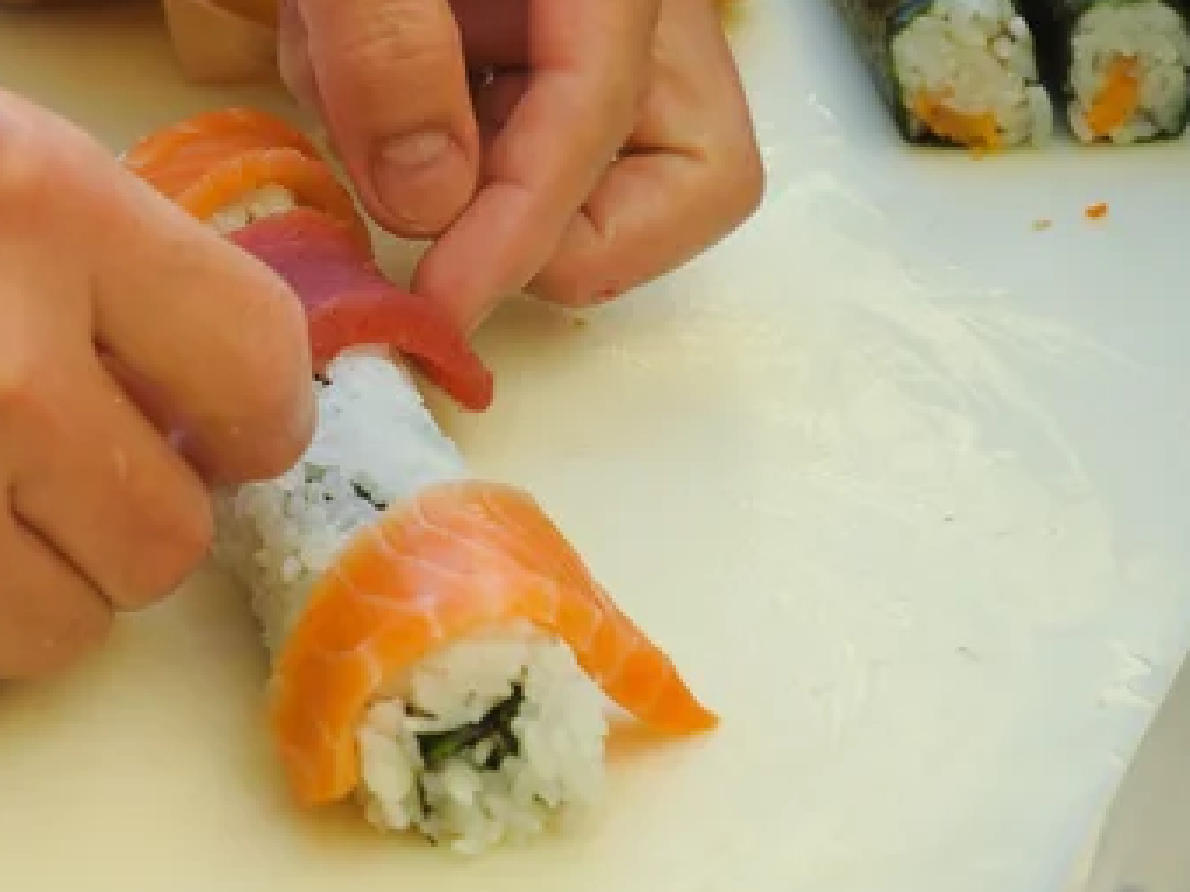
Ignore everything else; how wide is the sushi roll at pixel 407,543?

A grasp on the sushi roll at pixel 407,543 requires a jaw opening of about 4.8 centimeters.

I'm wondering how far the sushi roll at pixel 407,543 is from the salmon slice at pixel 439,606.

The straight-line distance between the salmon slice at pixel 439,606 and the sushi roll at pixel 407,543 is 1.7 centimeters.

